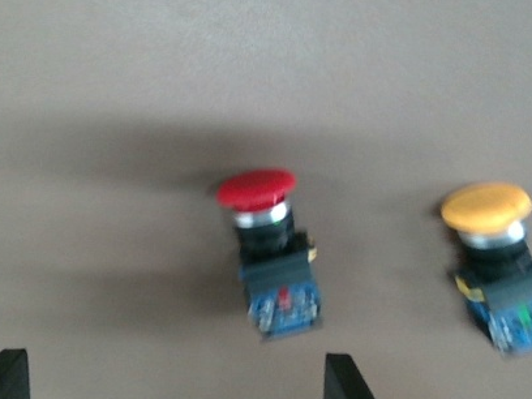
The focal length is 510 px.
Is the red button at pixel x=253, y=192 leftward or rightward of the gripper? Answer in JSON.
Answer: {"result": "right"}
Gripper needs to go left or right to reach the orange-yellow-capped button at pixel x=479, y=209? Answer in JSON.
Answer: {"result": "right"}
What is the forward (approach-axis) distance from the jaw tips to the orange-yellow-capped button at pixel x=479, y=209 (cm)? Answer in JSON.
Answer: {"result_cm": 8.2}
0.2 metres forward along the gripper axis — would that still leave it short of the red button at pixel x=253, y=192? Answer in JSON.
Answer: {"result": false}
